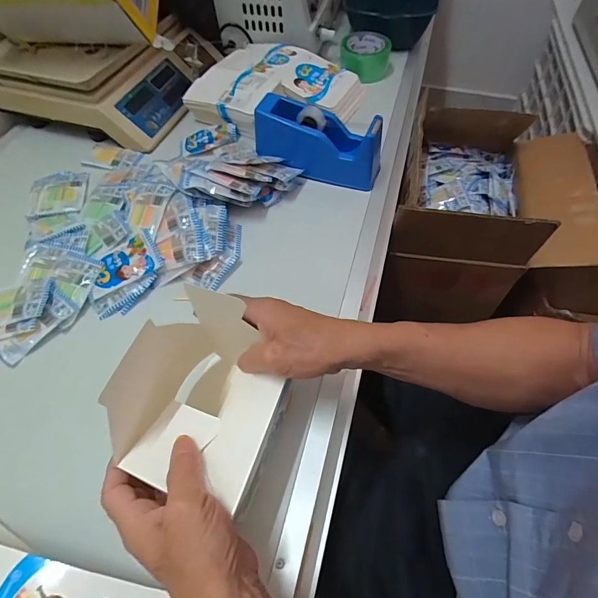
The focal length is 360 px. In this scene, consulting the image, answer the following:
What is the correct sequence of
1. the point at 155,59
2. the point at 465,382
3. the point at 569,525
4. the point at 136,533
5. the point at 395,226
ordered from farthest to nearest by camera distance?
the point at 155,59, the point at 395,226, the point at 465,382, the point at 136,533, the point at 569,525

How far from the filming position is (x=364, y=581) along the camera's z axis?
372 mm

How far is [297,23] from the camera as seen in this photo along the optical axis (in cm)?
73.7

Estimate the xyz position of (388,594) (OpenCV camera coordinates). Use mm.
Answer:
(91, 295, 368)

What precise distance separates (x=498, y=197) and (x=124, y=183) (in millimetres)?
726

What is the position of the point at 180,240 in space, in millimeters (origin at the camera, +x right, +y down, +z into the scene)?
(-156, -78, 483)

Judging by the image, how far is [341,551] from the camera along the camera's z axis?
383 millimetres

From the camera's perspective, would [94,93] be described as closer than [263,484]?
No

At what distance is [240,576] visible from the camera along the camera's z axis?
0.831ft

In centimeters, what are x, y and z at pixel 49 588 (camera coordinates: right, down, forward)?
(-19.3, 22.5, 29.5)

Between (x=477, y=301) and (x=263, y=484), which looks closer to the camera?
(x=263, y=484)

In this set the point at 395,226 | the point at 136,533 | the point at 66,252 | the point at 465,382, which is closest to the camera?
the point at 136,533

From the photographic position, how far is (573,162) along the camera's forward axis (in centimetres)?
73.6

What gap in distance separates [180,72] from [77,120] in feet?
0.746

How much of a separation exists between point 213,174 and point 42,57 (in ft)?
1.468

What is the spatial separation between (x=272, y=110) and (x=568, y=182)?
61.5 centimetres

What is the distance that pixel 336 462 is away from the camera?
424 millimetres

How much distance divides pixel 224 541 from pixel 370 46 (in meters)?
0.939

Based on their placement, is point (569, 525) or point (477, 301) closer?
point (569, 525)

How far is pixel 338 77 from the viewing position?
0.688 metres

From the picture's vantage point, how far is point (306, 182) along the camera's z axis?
59.2 cm

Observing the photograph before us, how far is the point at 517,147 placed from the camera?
82.0cm

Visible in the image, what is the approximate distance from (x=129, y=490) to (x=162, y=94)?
677 mm
